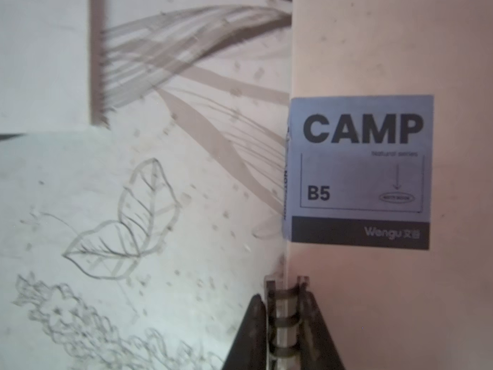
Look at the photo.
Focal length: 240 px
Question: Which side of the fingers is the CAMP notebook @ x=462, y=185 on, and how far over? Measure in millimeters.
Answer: 69 mm to the right

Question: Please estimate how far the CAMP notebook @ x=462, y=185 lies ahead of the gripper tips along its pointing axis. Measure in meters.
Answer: ~0.019 m

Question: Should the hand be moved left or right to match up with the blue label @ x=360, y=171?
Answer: right

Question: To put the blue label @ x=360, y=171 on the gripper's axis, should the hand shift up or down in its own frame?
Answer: up

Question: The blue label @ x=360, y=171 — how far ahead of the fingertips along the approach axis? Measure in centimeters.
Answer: ~2.3 cm

